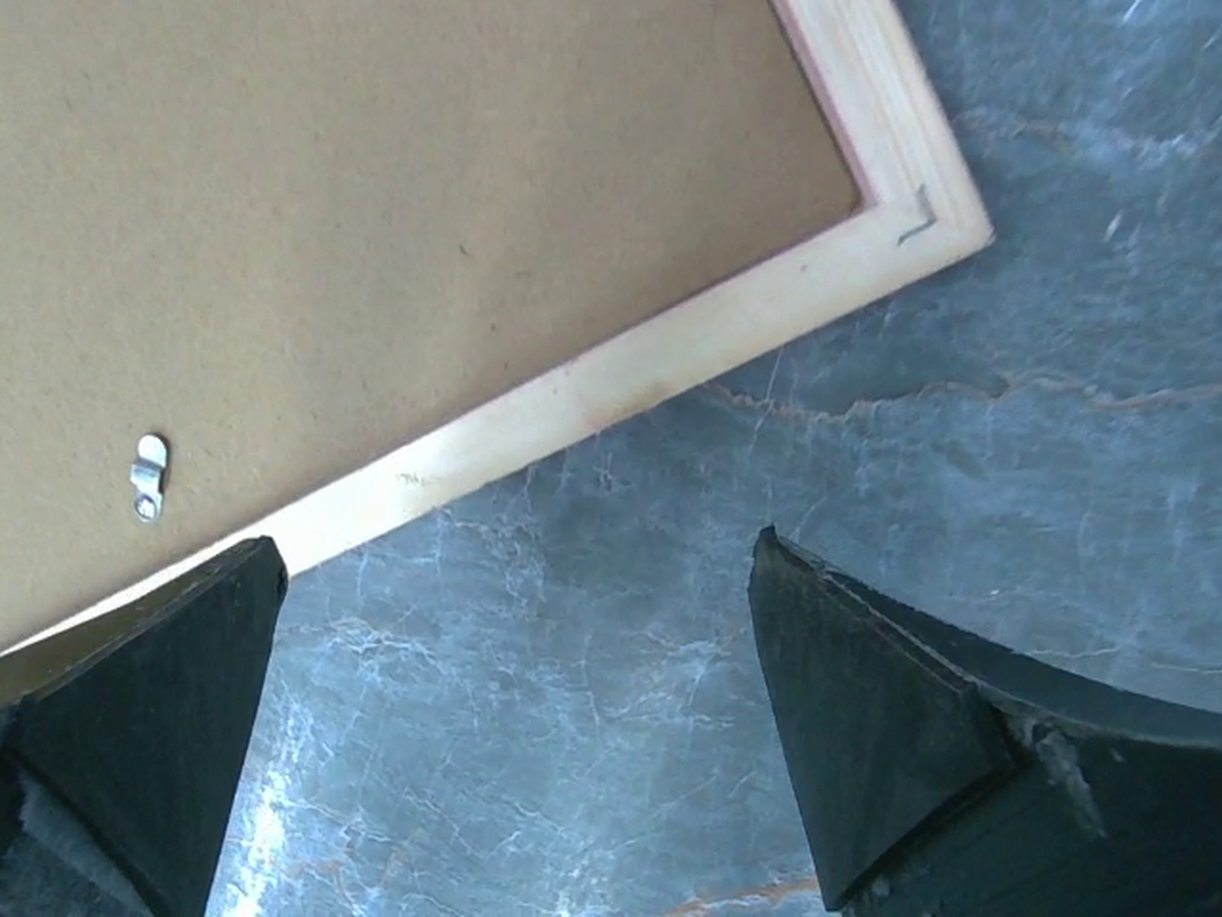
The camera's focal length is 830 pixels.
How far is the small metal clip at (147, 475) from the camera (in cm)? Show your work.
Real size ~ 2.3 cm
Endpoints: (142, 520), (152, 434)
Size in the image = sqrt((152 - 142)**2 + (520 - 434)**2) = 87 px
Distance = focal length * real size / size in the image = 830 * 2.3 / 87 = 21.9 cm
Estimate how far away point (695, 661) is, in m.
0.193
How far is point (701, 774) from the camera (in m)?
0.199
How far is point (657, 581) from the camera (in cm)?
19.1
